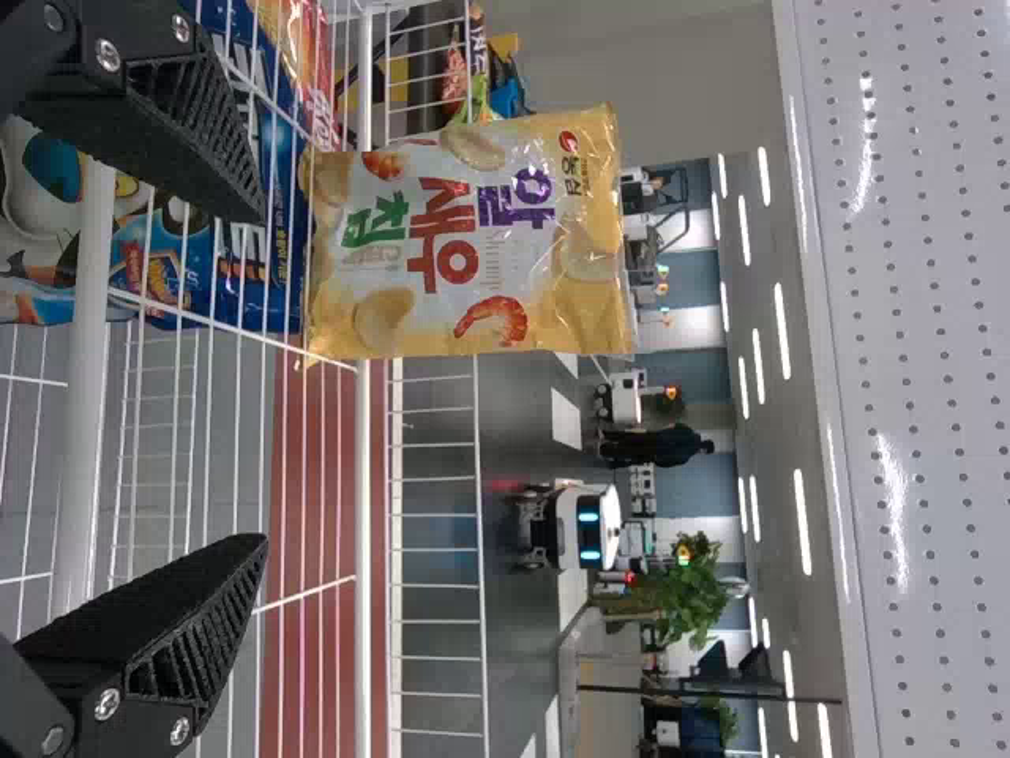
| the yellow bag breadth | 0.218m |
